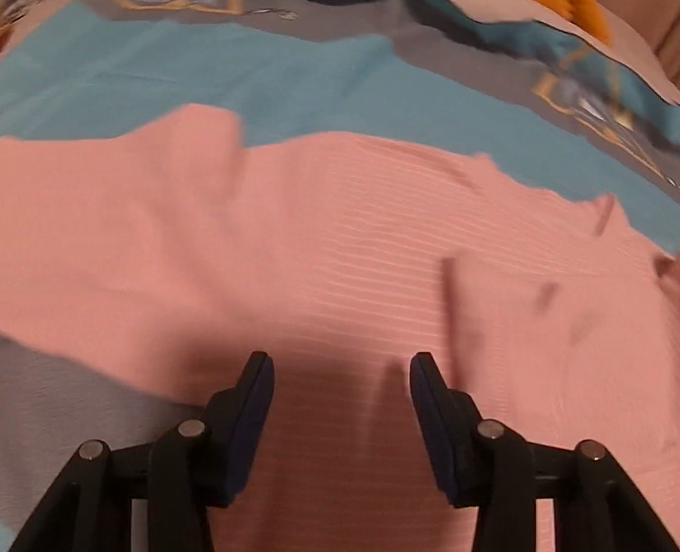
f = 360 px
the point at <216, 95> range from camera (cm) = 20.5
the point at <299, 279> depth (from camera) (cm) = 14.8
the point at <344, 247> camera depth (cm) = 16.0
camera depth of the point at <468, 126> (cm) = 23.9
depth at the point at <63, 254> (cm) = 13.2
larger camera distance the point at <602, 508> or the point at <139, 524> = point at <139, 524>
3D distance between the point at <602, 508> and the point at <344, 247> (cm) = 14.0
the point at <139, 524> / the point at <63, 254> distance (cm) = 12.3
